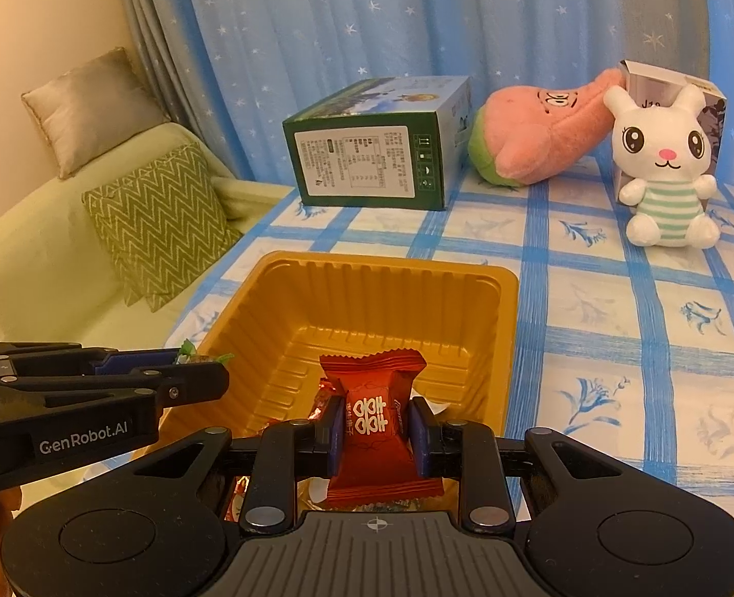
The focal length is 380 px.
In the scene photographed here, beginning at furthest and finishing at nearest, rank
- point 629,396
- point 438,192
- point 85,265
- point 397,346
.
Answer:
point 85,265
point 438,192
point 397,346
point 629,396

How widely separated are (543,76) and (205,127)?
110.3 centimetres

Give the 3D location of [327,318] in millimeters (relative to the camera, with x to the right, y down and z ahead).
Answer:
(-35, 18, 343)

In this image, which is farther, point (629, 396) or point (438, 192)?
point (438, 192)

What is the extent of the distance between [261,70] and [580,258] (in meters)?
1.026

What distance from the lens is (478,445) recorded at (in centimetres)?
8.2

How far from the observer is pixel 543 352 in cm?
28.5

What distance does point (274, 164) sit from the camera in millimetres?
1198

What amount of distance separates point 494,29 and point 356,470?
29.46 inches

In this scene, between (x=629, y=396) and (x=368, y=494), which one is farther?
(x=629, y=396)

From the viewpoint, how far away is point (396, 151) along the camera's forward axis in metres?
0.430

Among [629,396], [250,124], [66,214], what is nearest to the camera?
[629,396]

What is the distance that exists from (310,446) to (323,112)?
450mm

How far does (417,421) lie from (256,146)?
1264 millimetres

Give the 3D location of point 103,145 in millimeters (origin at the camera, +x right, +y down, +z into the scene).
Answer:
(-855, -503, 952)

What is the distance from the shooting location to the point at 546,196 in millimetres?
454

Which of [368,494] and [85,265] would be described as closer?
[368,494]

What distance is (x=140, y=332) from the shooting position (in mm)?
943

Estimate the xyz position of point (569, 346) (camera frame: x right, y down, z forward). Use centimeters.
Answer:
(16.6, 3.8, 28.3)

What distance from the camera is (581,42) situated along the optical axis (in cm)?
50.2

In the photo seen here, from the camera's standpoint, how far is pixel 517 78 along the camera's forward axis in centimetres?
60.6

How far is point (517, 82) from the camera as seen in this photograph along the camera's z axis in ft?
2.001

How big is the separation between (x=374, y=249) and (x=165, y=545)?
0.395m
